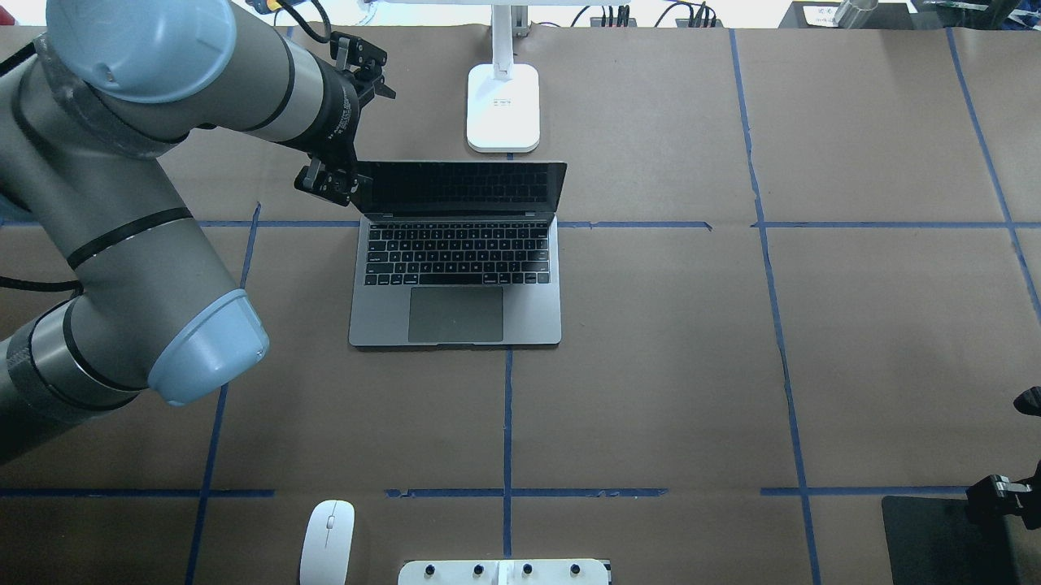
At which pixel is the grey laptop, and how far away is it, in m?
(448, 252), 0.867 m
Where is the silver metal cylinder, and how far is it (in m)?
(851, 14), 1.074 m
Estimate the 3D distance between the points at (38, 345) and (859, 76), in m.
1.18
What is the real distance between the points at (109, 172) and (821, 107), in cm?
102.6
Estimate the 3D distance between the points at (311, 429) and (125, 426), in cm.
25.4
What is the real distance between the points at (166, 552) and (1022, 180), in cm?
139.1
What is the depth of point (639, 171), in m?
0.93
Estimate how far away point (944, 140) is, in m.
0.96
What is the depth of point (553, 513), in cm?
74.6
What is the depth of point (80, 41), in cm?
28.0
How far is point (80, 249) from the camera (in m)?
0.33
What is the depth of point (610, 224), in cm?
89.8
